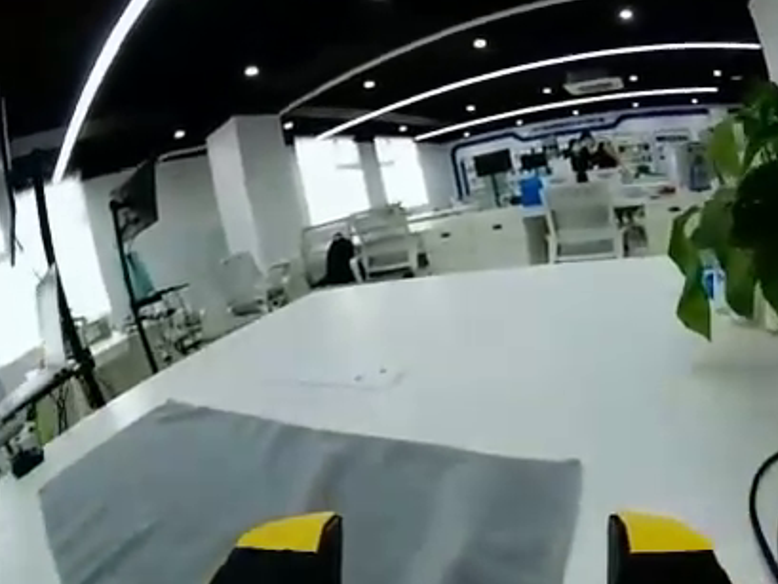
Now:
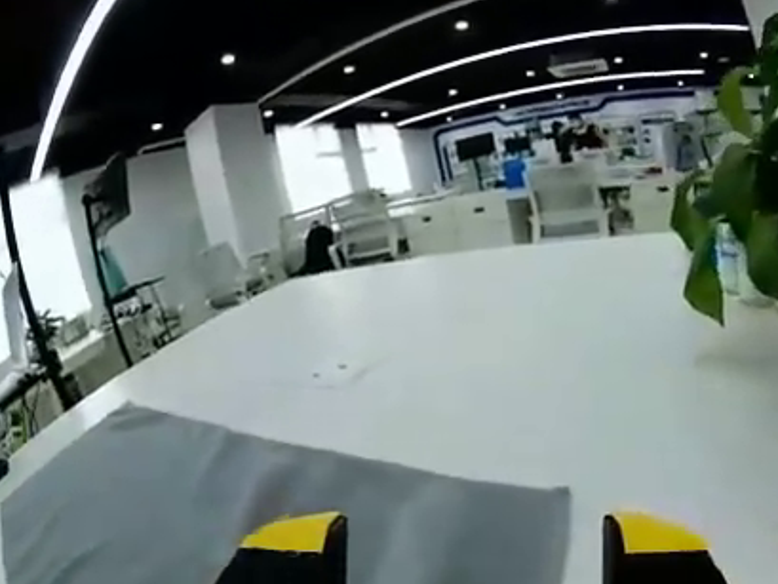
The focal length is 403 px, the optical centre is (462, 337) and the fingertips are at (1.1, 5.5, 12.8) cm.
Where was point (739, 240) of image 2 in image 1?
[722, 268]
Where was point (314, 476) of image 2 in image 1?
[368, 458]
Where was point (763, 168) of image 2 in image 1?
[737, 214]
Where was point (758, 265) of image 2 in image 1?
[734, 291]
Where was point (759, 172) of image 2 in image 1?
[735, 217]
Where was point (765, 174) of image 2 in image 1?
[739, 218]
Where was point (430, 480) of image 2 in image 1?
[466, 458]
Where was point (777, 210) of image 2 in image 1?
[751, 245]
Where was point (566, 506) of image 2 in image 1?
[578, 474]
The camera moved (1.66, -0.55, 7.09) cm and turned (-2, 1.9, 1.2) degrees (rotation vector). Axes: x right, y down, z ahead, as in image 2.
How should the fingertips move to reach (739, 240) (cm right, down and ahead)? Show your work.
Same point in image 1: (722, 268)
Lens distortion: too large to triangulate
Depth ~ 24.9 cm
Right of the camera ~ 21.2 cm
Down from the camera ~ -7.4 cm
From the fingertips = (right, down, depth) - fingertips = (21.2, -7.4, 24.9) - (1.1, 5.5, 12.8) = (20.1, -12.9, 12.1) cm
If I closed now, would that point be between the fingertips? no
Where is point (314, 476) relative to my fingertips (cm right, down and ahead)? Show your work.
Same point in image 1: (368, 458)
Lens distortion: too large to triangulate
Depth ~ 28.2 cm
Right of the camera ~ -11.4 cm
Down from the camera ~ 10.7 cm
From the fingertips = (right, down, depth) - fingertips = (-11.4, 10.7, 28.2) - (1.1, 5.5, 12.8) = (-12.5, 5.2, 15.4) cm
If I closed now, would that point be between the fingertips? no
